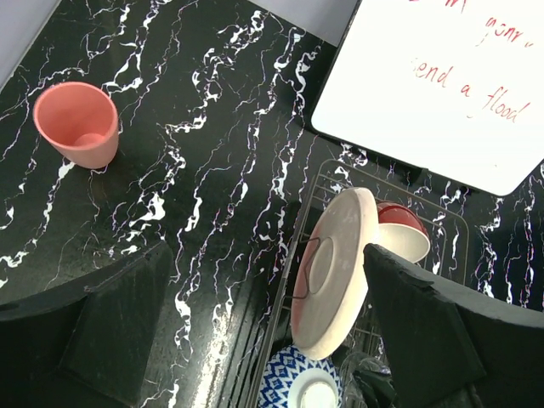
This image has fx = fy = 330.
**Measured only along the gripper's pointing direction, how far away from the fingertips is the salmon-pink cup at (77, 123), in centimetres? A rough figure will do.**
Around 26 cm to go.

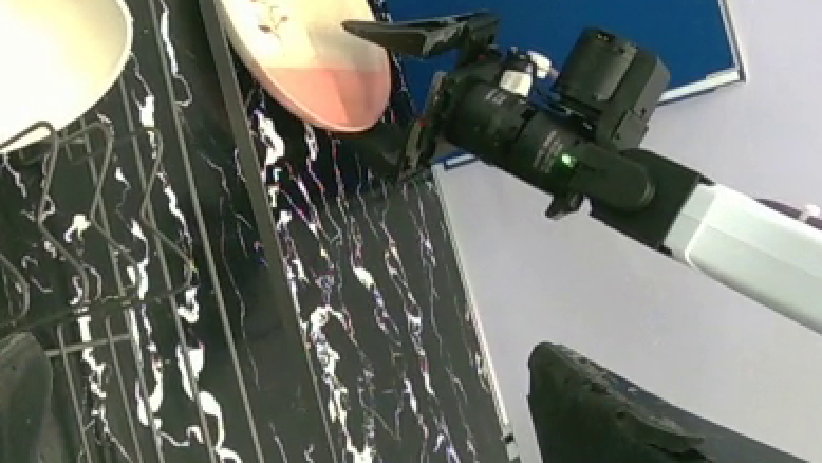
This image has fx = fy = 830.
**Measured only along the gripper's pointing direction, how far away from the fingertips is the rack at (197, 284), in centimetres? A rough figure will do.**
Around 24 cm to go.

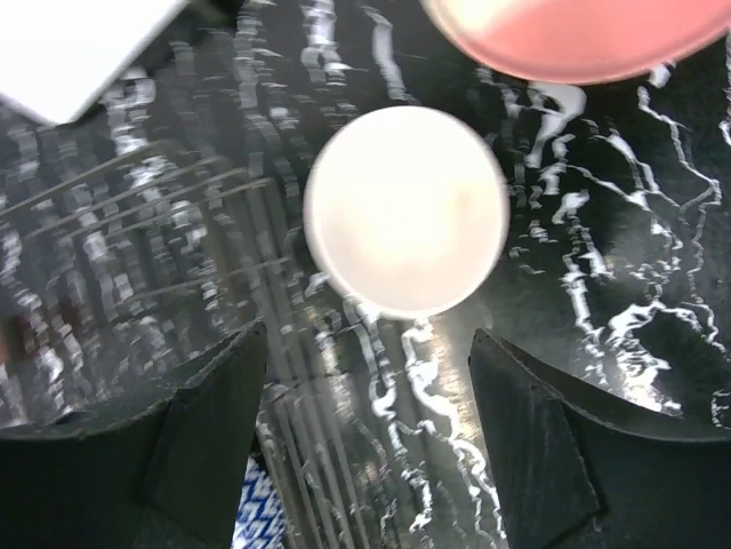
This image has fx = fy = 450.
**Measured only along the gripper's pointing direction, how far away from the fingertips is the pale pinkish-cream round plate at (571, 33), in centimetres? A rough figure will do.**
Around 18 cm to go.

